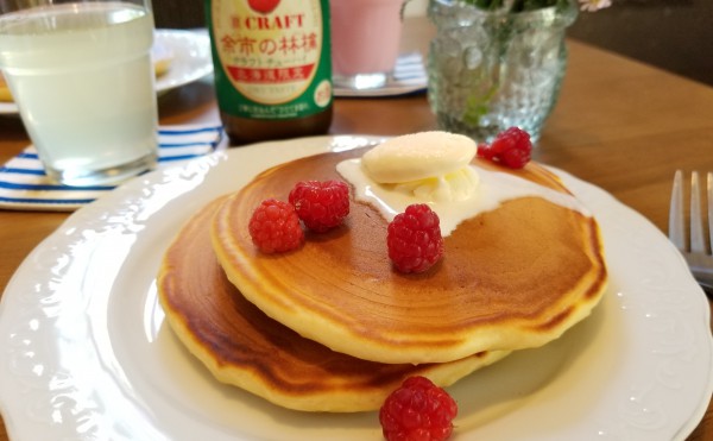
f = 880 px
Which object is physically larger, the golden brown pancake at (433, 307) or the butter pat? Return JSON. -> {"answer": "golden brown pancake"}
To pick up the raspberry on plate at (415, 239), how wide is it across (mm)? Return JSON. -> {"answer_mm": 18}
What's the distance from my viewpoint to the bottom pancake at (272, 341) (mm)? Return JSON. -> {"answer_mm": 284}
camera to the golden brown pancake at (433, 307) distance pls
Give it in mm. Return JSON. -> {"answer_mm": 276}
